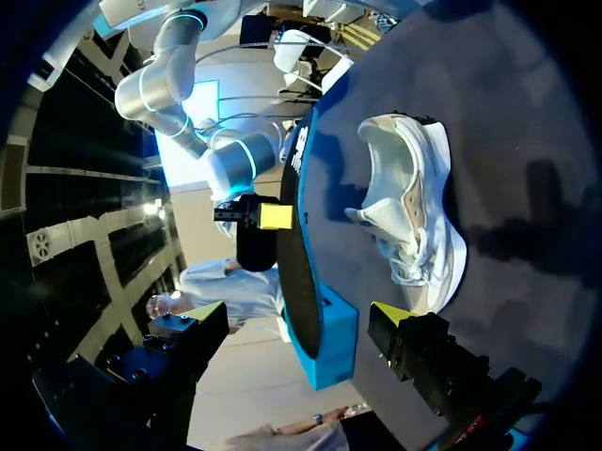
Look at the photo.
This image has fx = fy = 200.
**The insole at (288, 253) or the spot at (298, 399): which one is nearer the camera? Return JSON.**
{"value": "insole at (288, 253)"}

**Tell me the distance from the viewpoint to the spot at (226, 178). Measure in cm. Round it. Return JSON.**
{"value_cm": 38}

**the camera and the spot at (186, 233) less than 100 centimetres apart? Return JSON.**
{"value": false}

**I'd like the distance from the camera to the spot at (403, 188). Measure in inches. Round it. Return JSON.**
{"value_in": 11}

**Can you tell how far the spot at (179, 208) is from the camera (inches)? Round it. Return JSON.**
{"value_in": 83}

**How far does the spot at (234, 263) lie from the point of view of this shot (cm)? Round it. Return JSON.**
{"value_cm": 103}

